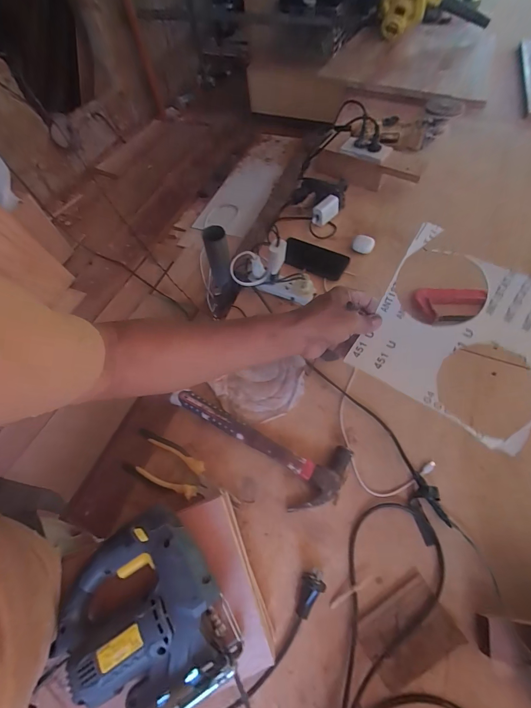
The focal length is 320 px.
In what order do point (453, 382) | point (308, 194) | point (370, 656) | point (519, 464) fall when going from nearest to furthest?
point (370, 656)
point (519, 464)
point (453, 382)
point (308, 194)

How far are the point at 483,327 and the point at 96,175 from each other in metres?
2.616

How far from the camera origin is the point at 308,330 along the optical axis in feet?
1.190

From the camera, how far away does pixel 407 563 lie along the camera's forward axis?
46.3 cm

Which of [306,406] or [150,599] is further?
[306,406]

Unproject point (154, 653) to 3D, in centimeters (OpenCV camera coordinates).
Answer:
(-12.0, 32.4, 34.1)

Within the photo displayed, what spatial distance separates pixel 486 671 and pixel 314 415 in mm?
386

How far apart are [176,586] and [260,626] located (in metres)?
0.128

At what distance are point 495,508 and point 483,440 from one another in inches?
9.59

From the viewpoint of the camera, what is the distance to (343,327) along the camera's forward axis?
36.6 centimetres

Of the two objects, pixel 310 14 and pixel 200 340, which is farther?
pixel 310 14

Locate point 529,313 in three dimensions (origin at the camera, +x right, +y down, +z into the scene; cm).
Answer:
(30.8, -4.7, 37.4)

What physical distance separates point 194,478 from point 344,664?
1.038 ft

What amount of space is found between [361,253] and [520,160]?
53.6cm

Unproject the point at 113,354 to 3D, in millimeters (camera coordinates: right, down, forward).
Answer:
(-162, 1, 335)

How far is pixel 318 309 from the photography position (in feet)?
1.197

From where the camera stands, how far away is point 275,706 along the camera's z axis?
15.76 inches

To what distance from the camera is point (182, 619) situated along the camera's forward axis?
352 mm

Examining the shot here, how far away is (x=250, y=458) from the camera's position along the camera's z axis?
21.25 inches

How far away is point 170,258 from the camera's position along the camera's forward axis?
6.196 ft

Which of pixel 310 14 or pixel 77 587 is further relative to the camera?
pixel 310 14

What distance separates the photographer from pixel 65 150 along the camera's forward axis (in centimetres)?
206.5

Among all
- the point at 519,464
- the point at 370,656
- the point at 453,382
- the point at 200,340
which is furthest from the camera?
the point at 453,382
